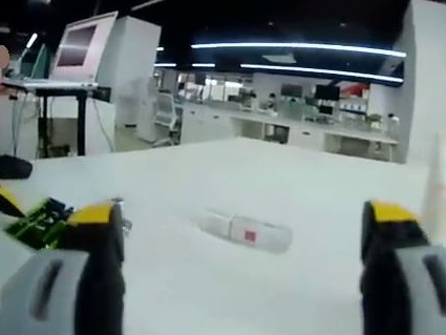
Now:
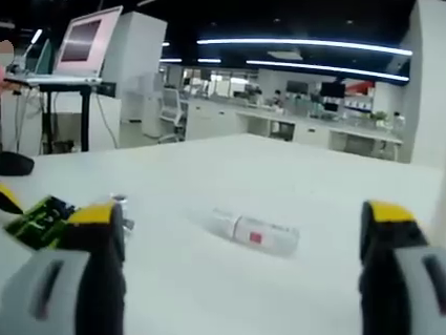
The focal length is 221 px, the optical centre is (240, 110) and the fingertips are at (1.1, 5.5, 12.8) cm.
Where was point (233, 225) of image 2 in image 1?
[228, 224]
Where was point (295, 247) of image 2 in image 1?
[288, 245]
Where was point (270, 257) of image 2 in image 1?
[264, 255]
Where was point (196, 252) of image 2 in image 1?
[192, 251]
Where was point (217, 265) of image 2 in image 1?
[213, 262]
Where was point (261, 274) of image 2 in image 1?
[256, 271]
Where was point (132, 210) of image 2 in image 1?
[129, 212]
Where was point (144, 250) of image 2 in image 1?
[143, 250]
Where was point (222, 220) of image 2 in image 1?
[217, 219]
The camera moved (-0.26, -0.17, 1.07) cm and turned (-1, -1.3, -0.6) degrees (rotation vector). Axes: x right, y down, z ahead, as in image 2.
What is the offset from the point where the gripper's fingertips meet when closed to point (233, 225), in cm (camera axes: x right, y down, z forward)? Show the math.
Match in image 1: (228, 224)
Lens distortion: too large to triangulate
Depth by eye ≈ 25.6 cm
Right of the camera ≈ -0.9 cm
Down from the camera ≈ 14.8 cm
Offset = (right, down, depth) - fingertips = (-0.9, 14.8, 25.6) - (1.1, 5.5, 12.8) = (-2.0, 9.3, 12.8) cm
Is that point where the fingertips would close? no
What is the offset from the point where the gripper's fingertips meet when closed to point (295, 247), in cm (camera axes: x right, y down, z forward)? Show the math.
Match in image 1: (288, 245)
Lens distortion: too large to triangulate
Depth by eye ≈ 23.5 cm
Right of the camera ≈ 7.0 cm
Down from the camera ≈ 17.4 cm
Offset = (right, down, depth) - fingertips = (7.0, 17.4, 23.5) - (1.1, 5.5, 12.8) = (5.9, 11.9, 10.7) cm
Is that point where the fingertips would close? no
